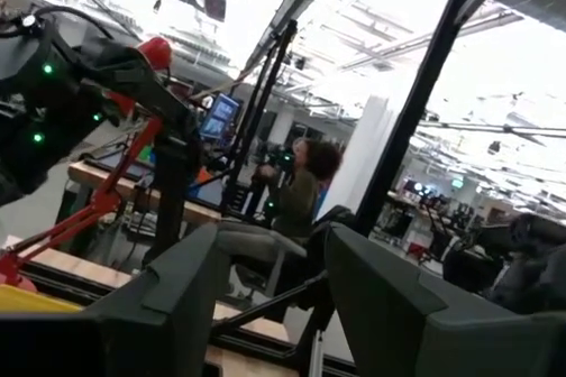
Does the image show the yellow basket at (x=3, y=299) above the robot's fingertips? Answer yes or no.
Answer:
No.
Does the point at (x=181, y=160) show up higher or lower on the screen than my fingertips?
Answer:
The point at (x=181, y=160) is higher in the photo.
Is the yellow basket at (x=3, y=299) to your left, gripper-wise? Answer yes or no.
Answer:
yes
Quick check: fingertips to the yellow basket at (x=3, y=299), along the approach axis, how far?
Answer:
9.2 inches or so.
